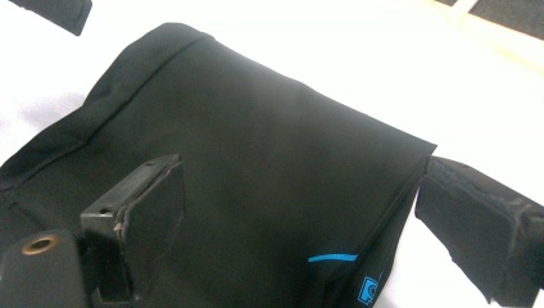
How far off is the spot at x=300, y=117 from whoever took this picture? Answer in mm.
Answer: Around 174 mm.
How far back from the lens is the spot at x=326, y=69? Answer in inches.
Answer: Around 8.4 in.
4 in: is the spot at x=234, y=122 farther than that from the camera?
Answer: Yes.
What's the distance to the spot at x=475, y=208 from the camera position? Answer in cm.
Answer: Around 7.0 cm.
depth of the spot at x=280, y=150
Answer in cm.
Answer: Around 16.5 cm.
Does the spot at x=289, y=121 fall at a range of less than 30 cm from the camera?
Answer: Yes.
